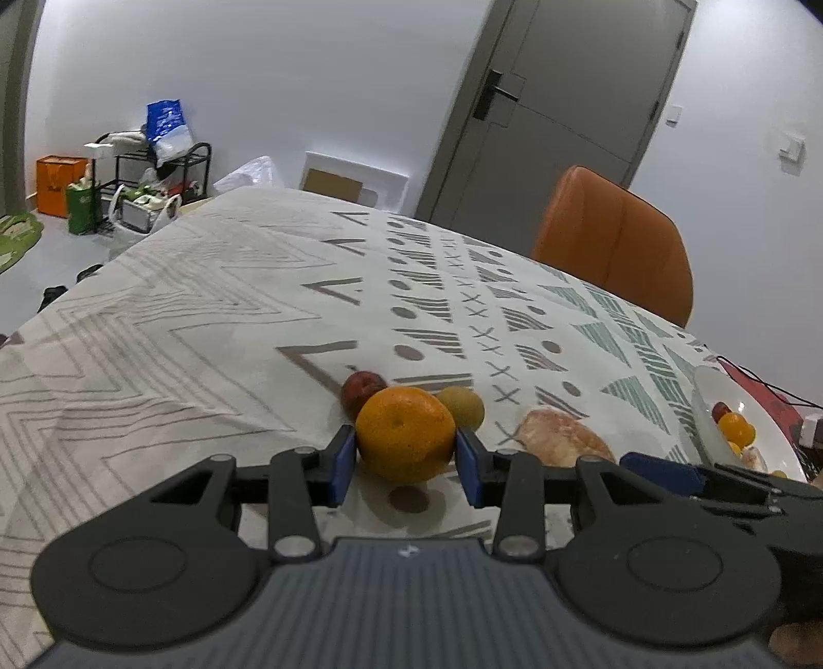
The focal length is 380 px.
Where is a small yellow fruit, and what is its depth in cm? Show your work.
Pixel: (464, 403)
Edges: (450, 386), (479, 427)
Size in the image = √((479 - 450)² + (427 - 386)²) = 50 px
Actual size ≈ 2.6 cm
Depth = focal length × actual size / size in the image = 380 × 2.6 / 50 = 19.8 cm
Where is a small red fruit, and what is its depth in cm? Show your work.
Pixel: (361, 384)
Edges: (343, 407), (376, 373)
Size in the image = √((376 - 343)² + (407 - 373)²) = 47 px
Actual size ≈ 2.3 cm
Depth = focal length × actual size / size in the image = 380 × 2.3 / 47 = 18.6 cm
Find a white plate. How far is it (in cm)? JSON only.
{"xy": [713, 386], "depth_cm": 31.3}
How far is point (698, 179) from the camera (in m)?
1.03
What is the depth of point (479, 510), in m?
0.16
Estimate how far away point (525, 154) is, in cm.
145.4
